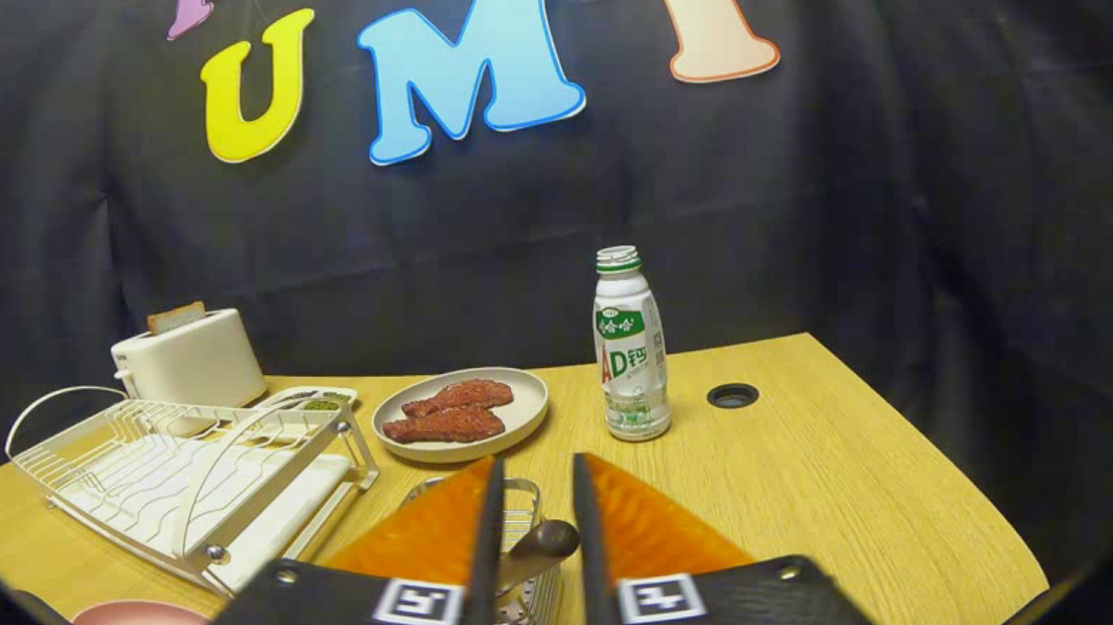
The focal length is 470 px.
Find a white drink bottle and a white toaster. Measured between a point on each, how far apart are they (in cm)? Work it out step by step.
White drink bottle: at (631, 344), depth ≈ 38.6 cm
White toaster: at (190, 356), depth ≈ 51.7 cm
Offset across the image ≈ 57.6 cm
Depth offset = 51.7 − 38.6 = 13.1 cm
Distance = √(offset across the image² + depth offset²) = √(57.6² + 13.1²) = 59.1 cm
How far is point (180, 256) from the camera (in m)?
0.768
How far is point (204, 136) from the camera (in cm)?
73.3
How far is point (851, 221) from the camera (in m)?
0.562
